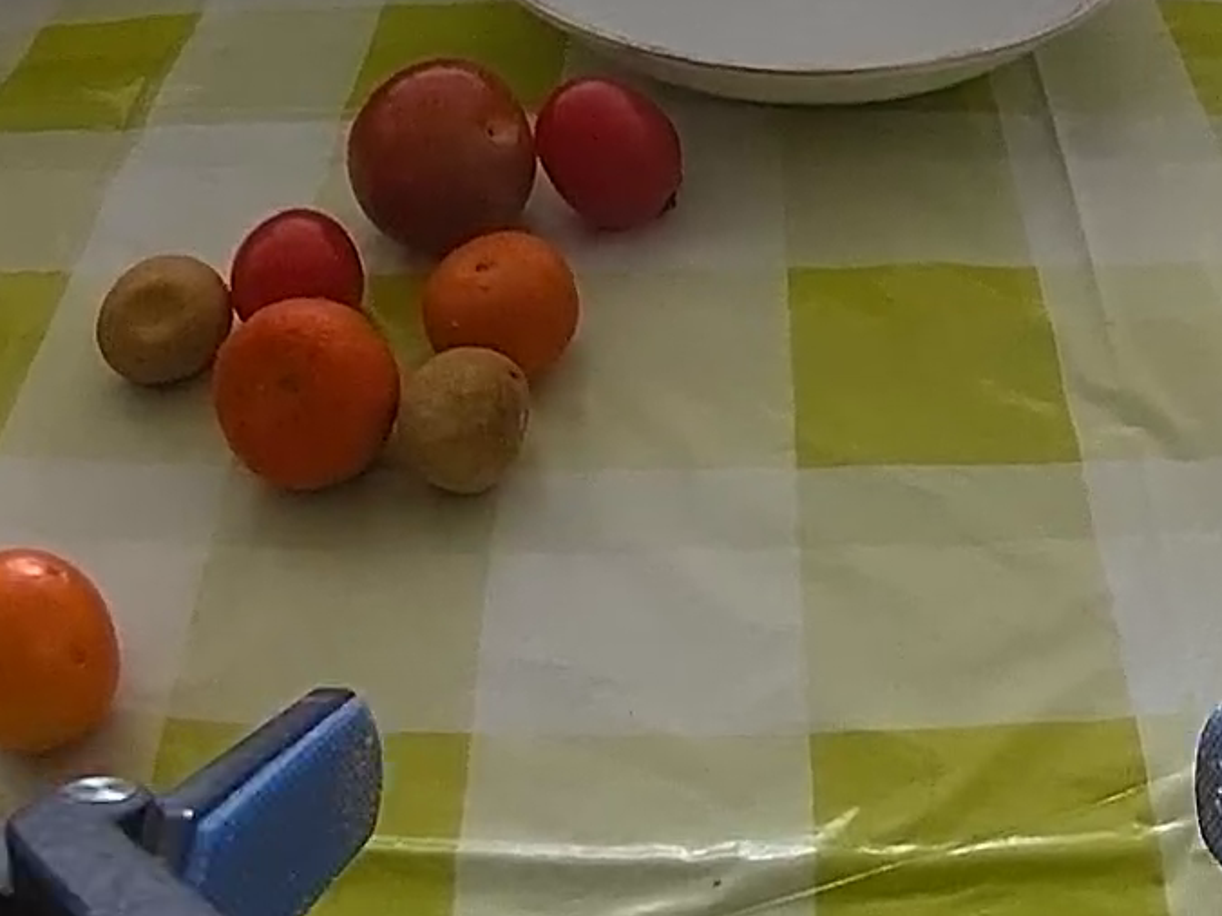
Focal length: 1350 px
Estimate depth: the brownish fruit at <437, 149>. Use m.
Roughly 0.279 m.
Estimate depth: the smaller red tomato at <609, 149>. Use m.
Roughly 0.292 m.
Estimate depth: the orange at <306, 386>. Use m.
Roughly 0.237 m.
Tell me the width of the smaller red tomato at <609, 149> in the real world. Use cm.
roughly 3.0 cm
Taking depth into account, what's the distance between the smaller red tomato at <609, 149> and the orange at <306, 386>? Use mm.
90 mm
